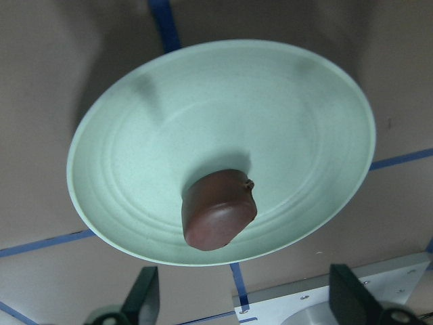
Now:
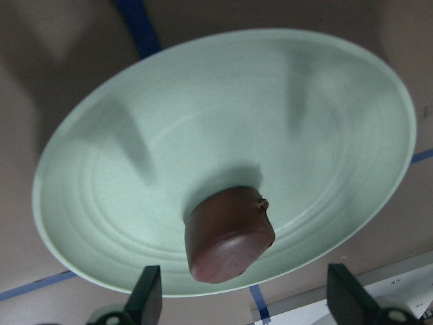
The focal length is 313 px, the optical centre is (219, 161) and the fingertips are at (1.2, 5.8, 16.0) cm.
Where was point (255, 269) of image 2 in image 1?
[239, 248]
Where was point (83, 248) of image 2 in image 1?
[97, 207]
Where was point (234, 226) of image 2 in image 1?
[224, 199]
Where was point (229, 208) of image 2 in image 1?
[221, 185]
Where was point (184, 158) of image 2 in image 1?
[188, 138]
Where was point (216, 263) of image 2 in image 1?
[206, 229]
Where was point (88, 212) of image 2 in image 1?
[105, 177]
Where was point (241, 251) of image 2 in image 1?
[228, 220]
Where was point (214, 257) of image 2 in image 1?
[205, 223]
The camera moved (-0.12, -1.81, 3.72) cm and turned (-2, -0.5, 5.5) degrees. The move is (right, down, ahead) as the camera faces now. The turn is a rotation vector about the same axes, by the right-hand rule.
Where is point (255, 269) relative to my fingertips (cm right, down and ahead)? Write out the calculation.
In image 1: (239, 248)
Lens distortion: small
Corrected for the turn = (239, 248) rotated by (2, 0.5, -5.5) degrees = (249, 234)
Disparity in y = 234 − 269 = -35 px
Pixels from centre = 234 − 161 = 73 px
Depth = (focal length × move down − pixels from centre × move ahead) ÷ disparity = (313 × (-1.81) − 73 × 3.72) ÷ (-35) = (-566.53 − 271.56) ÷ (-35) = -838.09 ÷ (-35) = 23.9 cm
Right of the camera = (x − centre x) × depth ÷ focal length = (255 − 219) × 23.9 ÷ 313 = 2.7 cm
Down from the camera = (y − centre y) × depth ÷ focal length = (269 − 161) × 23.9 ÷ 313 = 8.2 cm
From the fingertips = (right, down, depth) − fingertips = (2.7, 8.2, 23.9) − (1.2, 5.8, 16.0) = (1.5, 2.4, 7.9) cm
Between the fingers? no
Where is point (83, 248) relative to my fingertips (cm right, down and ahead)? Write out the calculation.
In image 1: (97, 207)
Lens distortion: small
Corrected for the turn = (97, 207) rotated by (2, 0.5, -5.5) degrees = (105, 207)
Disparity in y = 207 − 248 = -41 px
Pixels from centre = 207 − 161 = 46 px
Depth = (focal length × move down − pixels from centre × move ahead) ÷ disparity = (313 × (-1.81) − 46 × 3.72) ÷ (-41) = (-566.53 − 171.12) ÷ (-41) = -737.65 ÷ (-41) = 18.0 cm
Right of the camera = (x − centre x) × depth ÷ focal length = (83 − 219) × 18.0 ÷ 313 = -7.8 cm
Down from the camera = (y − centre y) × depth ÷ focal length = (248 − 161) × 18.0 ÷ 313 = 5.0 cm
From the fingertips = (right, down, depth) − fingertips = (-7.8, 5.0, 18.0) − (1.2, 5.8, 16.0) = (-9.0, -0.8, 2.0) cm
Between the fingers? no
